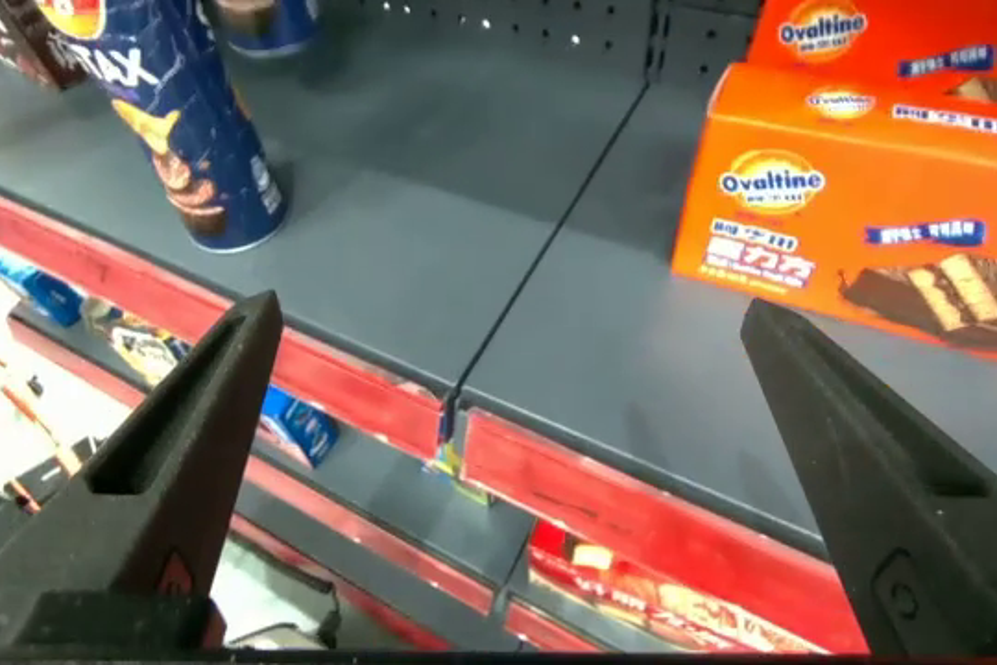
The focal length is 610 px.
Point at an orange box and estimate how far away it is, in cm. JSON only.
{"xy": [876, 211], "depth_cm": 25.3}
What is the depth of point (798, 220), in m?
0.271
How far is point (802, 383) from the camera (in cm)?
10.2
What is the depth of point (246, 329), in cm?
10.5
